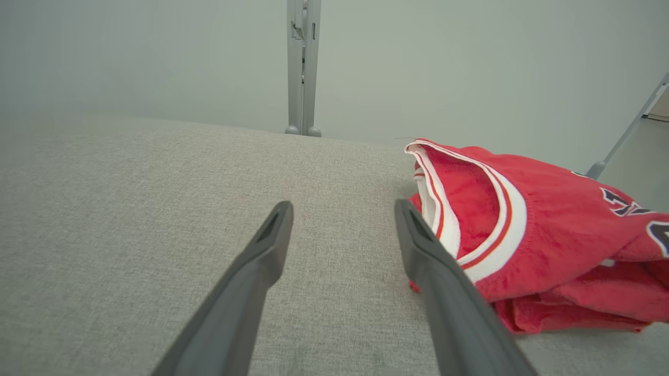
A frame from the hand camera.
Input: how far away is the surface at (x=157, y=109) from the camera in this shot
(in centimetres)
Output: 60.3 cm
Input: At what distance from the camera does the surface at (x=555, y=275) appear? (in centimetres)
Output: 15.5 cm
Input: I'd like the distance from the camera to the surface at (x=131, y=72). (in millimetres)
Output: 553 mm
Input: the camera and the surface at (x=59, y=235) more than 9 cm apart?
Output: yes
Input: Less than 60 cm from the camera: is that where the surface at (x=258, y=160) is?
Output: yes
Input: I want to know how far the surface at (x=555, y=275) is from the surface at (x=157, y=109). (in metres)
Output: 0.755 m
